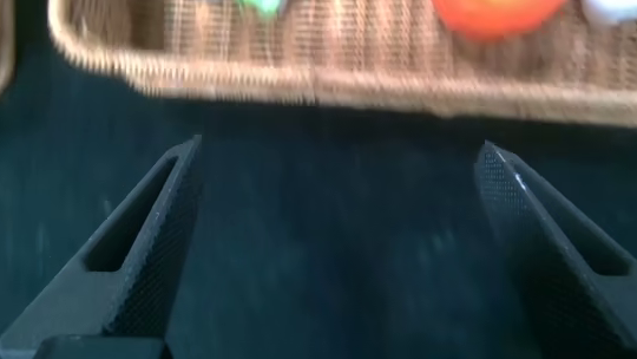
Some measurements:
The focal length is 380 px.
Relative to the camera, pixel (x=605, y=79) sits at a depth of 9.5 inches.
The 3D distance between pixel (x=474, y=20) and pixel (x=288, y=221) comes to 6.2 inches.
From where the picture was taken, pixel (x=274, y=12) is about 9.2 inches away.
The camera is separated from pixel (x=288, y=221) by 9.7 inches.
Out of pixel (x=474, y=20) and pixel (x=201, y=260), closest to the camera is pixel (x=474, y=20).
From the viewpoint of this photo, pixel (x=579, y=268) is 3.2 inches away.
